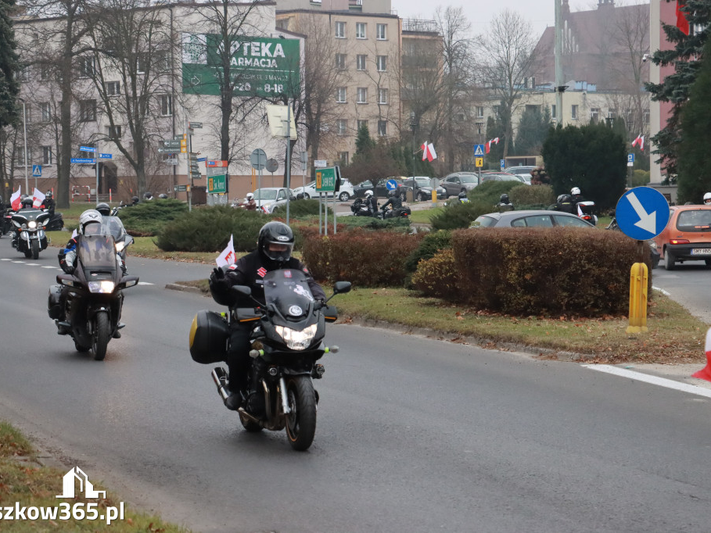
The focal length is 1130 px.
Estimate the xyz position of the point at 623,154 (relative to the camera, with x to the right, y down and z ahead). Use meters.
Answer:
(10.32, -4.33, 43.71)

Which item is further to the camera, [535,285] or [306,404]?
[535,285]

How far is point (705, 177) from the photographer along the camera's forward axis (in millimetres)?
34276

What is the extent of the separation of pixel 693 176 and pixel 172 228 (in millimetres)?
15927

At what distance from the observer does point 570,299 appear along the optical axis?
583 inches

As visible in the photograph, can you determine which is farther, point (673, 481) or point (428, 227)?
point (428, 227)

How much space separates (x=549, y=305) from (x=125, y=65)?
47.7m

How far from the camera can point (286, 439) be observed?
8288 millimetres

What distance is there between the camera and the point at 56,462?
744cm

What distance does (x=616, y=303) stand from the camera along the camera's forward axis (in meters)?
15.0

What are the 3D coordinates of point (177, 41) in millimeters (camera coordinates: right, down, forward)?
(-9746, -12343, 62133)

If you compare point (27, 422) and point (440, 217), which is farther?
point (440, 217)

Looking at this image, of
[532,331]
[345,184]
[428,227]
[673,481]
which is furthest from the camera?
[345,184]

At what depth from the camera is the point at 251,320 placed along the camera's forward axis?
779cm

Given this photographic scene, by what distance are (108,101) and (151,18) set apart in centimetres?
537

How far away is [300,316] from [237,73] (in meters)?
73.7

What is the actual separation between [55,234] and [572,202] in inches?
843

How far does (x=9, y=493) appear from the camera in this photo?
6132 millimetres

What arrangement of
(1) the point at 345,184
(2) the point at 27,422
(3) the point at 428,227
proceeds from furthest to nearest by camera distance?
1. (1) the point at 345,184
2. (3) the point at 428,227
3. (2) the point at 27,422

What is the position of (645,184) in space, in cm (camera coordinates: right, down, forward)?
(1744, -496, 6810)

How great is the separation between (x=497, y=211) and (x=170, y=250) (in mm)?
9871

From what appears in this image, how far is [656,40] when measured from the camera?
61039 millimetres

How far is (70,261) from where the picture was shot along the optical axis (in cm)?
1288
